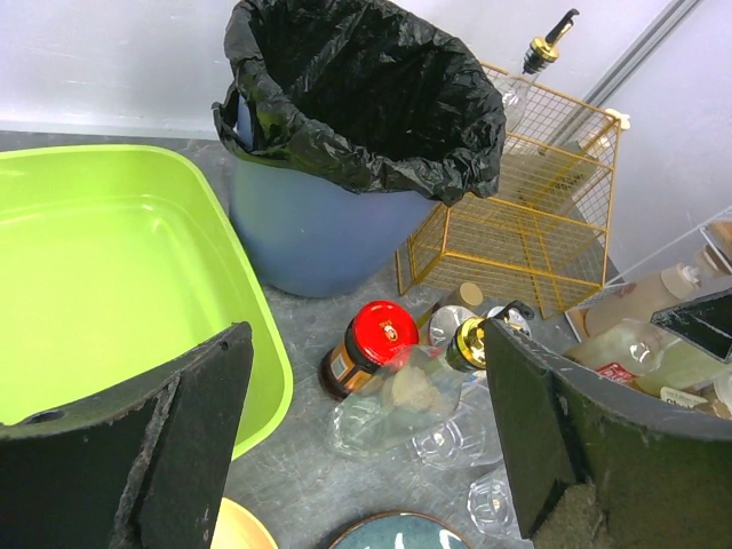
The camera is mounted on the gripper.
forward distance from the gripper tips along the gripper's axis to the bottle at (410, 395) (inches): 3
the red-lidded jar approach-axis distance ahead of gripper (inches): 6
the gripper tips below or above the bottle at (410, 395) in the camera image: above
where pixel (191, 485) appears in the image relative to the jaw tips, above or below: below
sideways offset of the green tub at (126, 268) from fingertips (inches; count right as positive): -11
